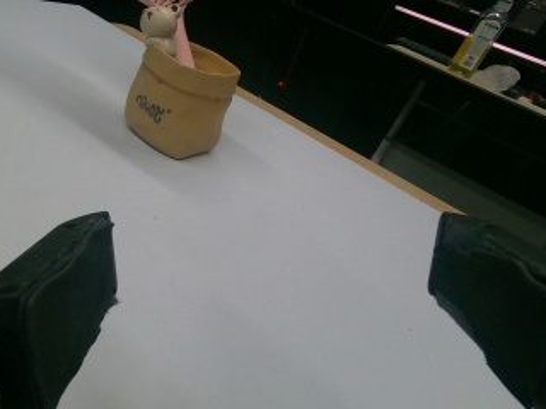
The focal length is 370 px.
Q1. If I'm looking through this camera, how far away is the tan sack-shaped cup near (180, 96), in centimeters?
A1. ~27.9 cm

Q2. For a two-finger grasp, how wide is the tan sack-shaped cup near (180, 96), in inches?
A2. ~3.1 in

